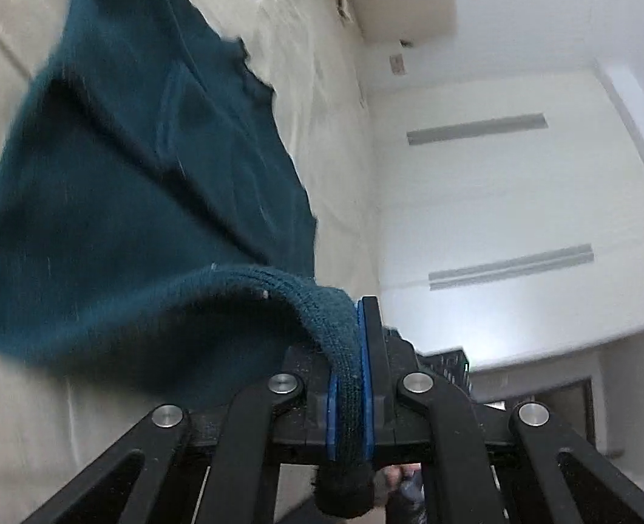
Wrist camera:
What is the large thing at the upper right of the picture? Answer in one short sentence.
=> It is a glossy white piece of furniture with two long grey strips on its front.
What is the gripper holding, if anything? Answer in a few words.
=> A piece of dark teal fabric
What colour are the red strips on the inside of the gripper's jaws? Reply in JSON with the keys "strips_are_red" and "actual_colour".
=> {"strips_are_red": false, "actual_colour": "blue"}
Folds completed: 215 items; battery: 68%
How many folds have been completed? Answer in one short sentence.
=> 215 items have been folded.
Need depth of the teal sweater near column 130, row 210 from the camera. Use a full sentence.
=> The scene depth at the teal sweater near column 130, row 210 is 0.21 meters.
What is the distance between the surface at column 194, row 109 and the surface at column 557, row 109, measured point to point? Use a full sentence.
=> As the crow flies, the surface at column 194, row 109 to the surface at column 557, row 109 is 2.87 meters.
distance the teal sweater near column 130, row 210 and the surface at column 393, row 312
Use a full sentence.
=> The real-world distance between the teal sweater near column 130, row 210 and the surface at column 393, row 312 is approximately 2.04 meters.
